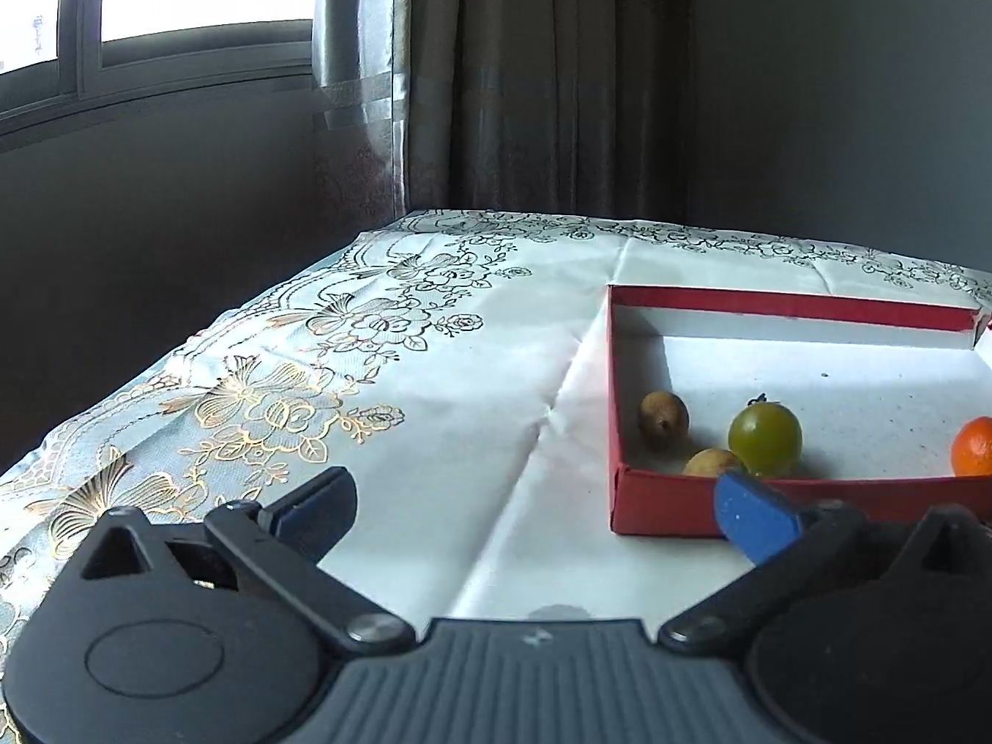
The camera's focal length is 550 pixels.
> Which half of the picture (right or left) would you mask so that the small tan fruit at <663, 422> stays visible?
left
> If the green round fruit at <765, 439> were shoved to the left across the picture, would it head toward the middle or the edge?
the middle
